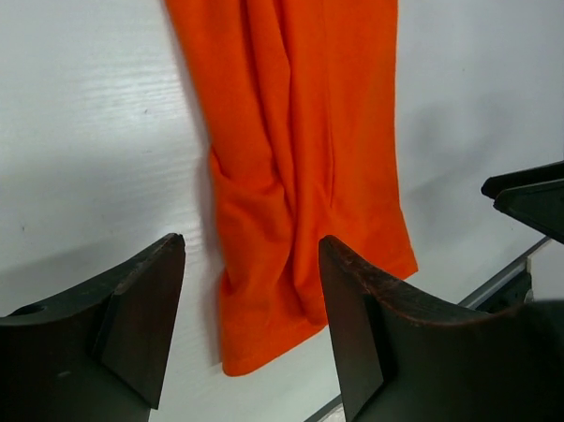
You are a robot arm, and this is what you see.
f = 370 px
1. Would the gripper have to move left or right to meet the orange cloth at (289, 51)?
right
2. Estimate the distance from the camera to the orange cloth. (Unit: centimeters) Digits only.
20.8
